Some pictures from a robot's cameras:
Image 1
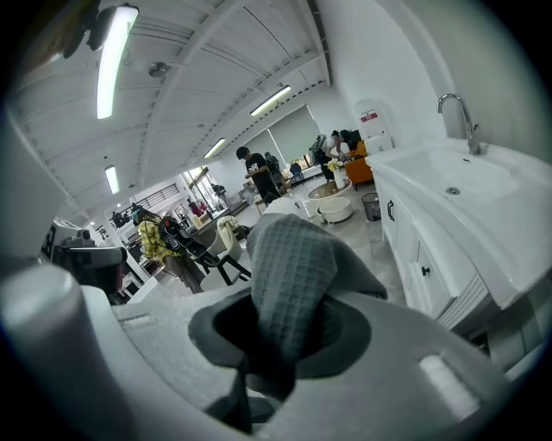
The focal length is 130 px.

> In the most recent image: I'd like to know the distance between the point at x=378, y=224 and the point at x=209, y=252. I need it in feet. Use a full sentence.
A straight line from the point at x=378, y=224 to the point at x=209, y=252 would be 6.2ft long.
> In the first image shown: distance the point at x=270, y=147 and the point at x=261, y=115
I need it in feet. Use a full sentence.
A straight line from the point at x=270, y=147 to the point at x=261, y=115 would be 4.5ft long.
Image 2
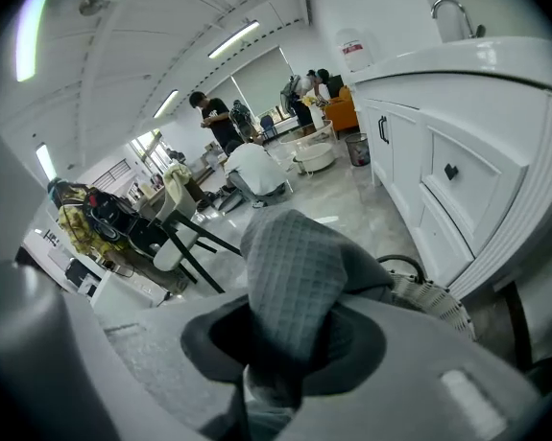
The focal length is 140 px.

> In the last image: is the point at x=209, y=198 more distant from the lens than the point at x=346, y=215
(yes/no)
yes
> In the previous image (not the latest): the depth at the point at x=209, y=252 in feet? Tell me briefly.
From the lens, the point at x=209, y=252 is about 4.0ft away.
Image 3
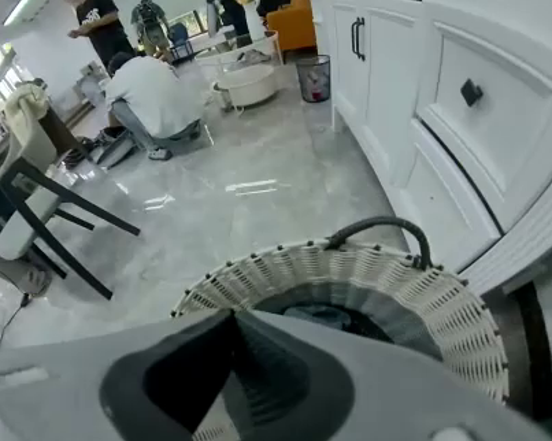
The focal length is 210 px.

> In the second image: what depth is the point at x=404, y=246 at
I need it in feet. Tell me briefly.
The scene depth at the point at x=404, y=246 is 2.0ft.
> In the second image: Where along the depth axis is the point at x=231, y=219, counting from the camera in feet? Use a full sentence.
The range from the camera to the point at x=231, y=219 is 5.8ft.
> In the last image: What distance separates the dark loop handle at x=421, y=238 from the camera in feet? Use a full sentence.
From the lens, the dark loop handle at x=421, y=238 is about 0.8ft away.
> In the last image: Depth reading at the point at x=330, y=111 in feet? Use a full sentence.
Seen from the camera, the point at x=330, y=111 lies at a depth of 4.1ft.
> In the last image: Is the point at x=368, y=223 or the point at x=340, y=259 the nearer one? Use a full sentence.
Comparing the point at x=368, y=223 with the point at x=340, y=259, the nearer to the camera is the point at x=368, y=223.
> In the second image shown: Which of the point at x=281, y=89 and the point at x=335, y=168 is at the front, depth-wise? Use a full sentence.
Of the point at x=281, y=89 and the point at x=335, y=168, the lower depth value goes to the point at x=335, y=168.
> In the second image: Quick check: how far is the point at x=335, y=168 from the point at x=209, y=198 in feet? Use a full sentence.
A straight line from the point at x=335, y=168 to the point at x=209, y=198 would be 7.4ft long.
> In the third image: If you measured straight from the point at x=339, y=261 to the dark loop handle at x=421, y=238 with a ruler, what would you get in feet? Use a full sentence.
The vector from the point at x=339, y=261 to the dark loop handle at x=421, y=238 has a length of 0.4ft.
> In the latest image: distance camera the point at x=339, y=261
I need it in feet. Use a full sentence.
Looking through the camera, the point at x=339, y=261 is about 1.1ft away.
